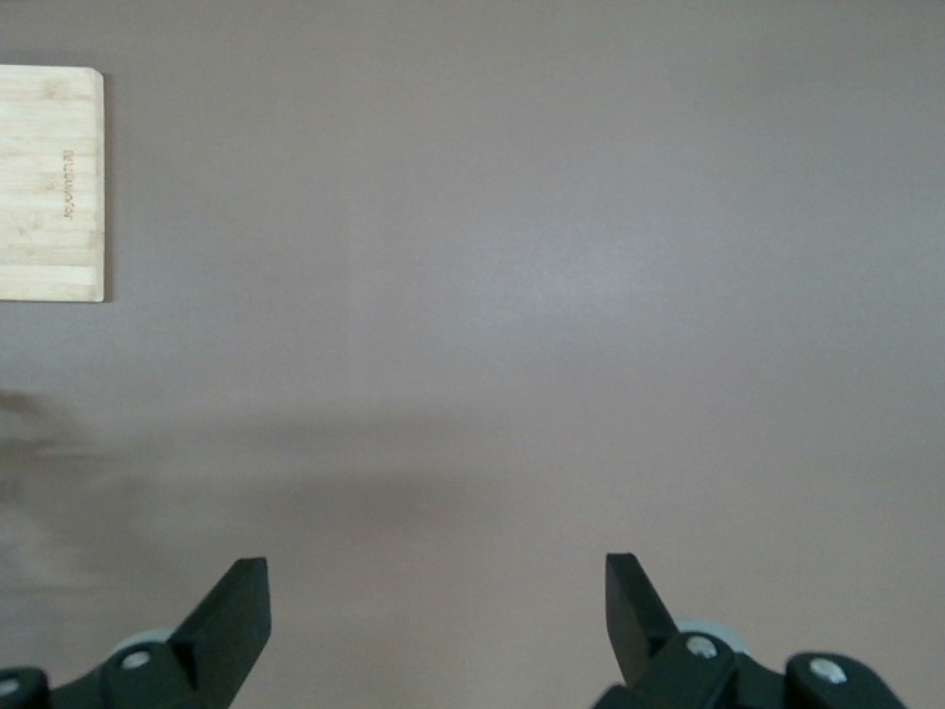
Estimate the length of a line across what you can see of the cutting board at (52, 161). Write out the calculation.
Physical span ~ 24.0 cm
Endpoints: (52, 67), (52, 300)
Span in pixels = 300 - 67 = 233 px
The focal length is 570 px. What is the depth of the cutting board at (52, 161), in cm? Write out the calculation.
Distance from the camera = focal length * physical span / span in pixels = 570 * 24.0 / 233 = 58.7 cm
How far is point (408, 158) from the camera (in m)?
0.602
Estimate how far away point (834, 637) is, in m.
0.622
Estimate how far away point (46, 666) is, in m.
0.625
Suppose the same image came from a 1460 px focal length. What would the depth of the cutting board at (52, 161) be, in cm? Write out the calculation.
Distance from the camera = focal length * physical span / span in pixels = 1460 * 24.0 / 233 = 150.4 cm
